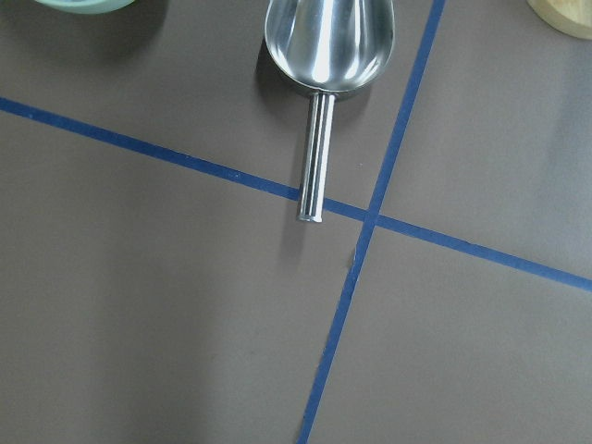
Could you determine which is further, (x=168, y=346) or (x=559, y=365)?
(x=559, y=365)

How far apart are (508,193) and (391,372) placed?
0.606ft

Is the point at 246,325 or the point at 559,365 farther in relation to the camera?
the point at 559,365

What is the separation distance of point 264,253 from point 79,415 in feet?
0.659

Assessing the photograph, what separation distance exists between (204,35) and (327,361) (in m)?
0.288

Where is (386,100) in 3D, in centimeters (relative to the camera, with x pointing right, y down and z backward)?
(7.5, -10.1, -36.0)

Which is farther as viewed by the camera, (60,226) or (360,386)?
(360,386)

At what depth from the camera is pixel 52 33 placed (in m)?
0.337

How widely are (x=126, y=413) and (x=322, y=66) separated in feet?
1.058

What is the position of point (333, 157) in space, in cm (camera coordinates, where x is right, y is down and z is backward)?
(3.0, -5.3, -35.8)

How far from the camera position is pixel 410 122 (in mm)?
362

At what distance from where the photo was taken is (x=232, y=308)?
0.356 meters

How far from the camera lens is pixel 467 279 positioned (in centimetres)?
37.1

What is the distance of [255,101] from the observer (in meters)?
0.351

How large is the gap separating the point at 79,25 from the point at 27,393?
299mm

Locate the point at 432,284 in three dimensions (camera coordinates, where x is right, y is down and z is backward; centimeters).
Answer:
(11.6, 5.5, -36.9)

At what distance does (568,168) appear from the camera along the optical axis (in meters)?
0.375

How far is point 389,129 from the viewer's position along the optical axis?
0.361 metres

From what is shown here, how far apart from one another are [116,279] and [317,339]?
0.174 m

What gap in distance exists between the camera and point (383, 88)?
0.360m

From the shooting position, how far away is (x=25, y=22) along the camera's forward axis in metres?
0.335
